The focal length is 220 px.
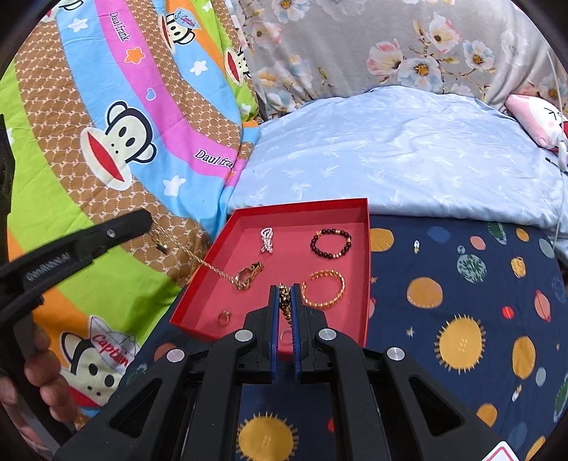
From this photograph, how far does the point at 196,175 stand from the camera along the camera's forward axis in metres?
0.50

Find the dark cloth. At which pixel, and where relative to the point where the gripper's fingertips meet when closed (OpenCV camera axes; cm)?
[462,301], offset (21.8, 4.2, 7.0)

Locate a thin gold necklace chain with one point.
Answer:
[199, 261]

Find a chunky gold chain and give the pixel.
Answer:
(285, 301)

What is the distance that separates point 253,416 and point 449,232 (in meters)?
0.37

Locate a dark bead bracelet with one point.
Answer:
(331, 242)

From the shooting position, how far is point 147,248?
357 millimetres

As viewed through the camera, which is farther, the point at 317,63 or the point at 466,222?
the point at 317,63

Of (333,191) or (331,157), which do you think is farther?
(331,157)

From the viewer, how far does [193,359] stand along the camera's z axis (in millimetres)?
67

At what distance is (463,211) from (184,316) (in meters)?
0.46

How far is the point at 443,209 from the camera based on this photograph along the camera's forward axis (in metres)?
0.29

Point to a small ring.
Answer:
(224, 316)

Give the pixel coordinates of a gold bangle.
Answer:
(324, 289)

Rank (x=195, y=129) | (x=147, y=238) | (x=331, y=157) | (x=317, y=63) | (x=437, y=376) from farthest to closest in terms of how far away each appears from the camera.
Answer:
(x=317, y=63)
(x=195, y=129)
(x=331, y=157)
(x=147, y=238)
(x=437, y=376)

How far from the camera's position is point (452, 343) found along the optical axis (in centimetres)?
17.1

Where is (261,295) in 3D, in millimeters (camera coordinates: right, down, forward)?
(-35, 81, 307)

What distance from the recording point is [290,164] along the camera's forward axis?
0.50 meters

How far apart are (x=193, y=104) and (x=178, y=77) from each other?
117 millimetres

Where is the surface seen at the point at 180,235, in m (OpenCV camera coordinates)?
(-0.212, -0.005, 0.409)

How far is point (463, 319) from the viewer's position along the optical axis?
18.4 cm

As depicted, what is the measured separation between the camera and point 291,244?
364mm

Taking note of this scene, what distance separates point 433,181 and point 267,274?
338 millimetres
